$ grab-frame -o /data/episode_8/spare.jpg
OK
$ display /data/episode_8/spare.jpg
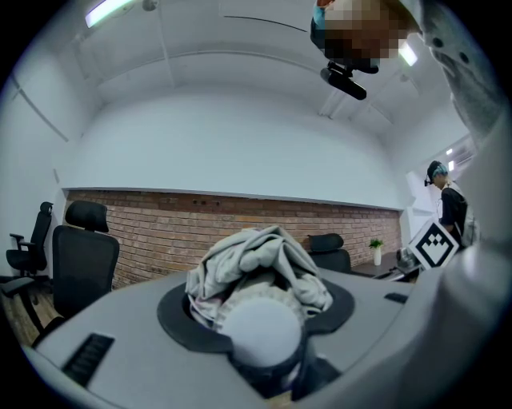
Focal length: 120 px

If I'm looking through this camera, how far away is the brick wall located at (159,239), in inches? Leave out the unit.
32.5
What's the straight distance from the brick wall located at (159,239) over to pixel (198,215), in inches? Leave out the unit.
15.5
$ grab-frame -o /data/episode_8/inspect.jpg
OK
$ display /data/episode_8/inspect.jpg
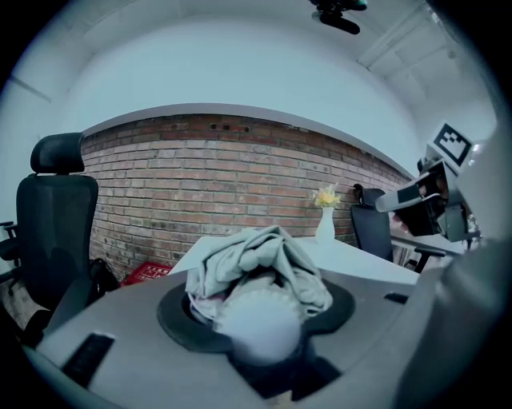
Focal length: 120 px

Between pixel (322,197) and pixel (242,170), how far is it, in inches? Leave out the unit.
17.2
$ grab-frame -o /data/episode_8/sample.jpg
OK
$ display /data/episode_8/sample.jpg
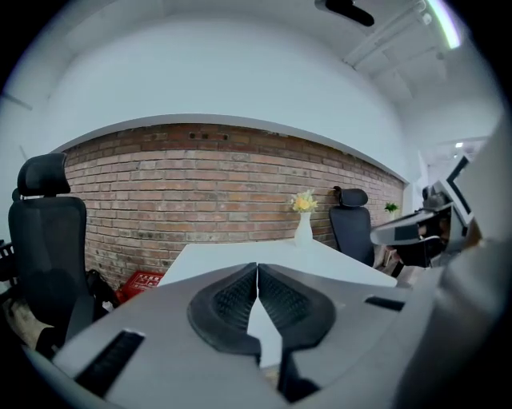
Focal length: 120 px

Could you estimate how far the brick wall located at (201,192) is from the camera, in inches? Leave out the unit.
25.3
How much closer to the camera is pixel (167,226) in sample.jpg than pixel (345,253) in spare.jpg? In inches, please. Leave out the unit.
13.1
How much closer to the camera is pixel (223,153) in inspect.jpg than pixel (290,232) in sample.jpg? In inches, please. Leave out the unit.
6.4
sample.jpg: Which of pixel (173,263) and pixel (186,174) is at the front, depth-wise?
pixel (173,263)
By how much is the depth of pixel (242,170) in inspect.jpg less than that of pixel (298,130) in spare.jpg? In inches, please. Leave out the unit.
23.1
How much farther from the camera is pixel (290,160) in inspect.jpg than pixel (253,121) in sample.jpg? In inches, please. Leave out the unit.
4.7
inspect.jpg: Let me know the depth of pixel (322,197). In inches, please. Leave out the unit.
21.6
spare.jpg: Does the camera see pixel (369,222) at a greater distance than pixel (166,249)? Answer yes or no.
Yes.
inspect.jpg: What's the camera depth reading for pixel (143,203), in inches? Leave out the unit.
22.5
